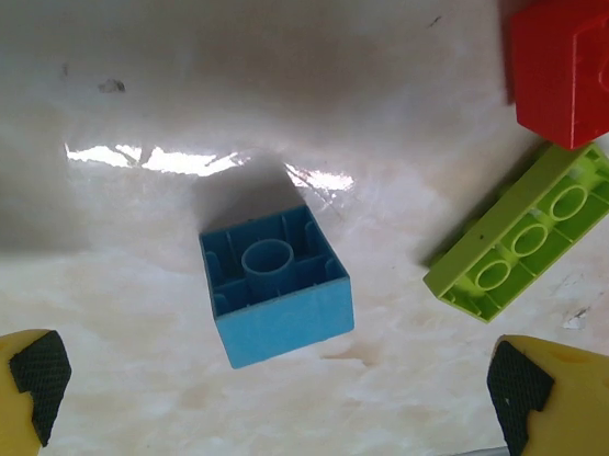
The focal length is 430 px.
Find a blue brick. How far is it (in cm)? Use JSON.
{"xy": [278, 281], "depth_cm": 10.1}
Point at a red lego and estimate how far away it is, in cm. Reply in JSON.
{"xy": [571, 38], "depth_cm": 9.1}
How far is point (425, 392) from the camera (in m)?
0.195
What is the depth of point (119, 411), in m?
0.149
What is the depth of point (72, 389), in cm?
13.9
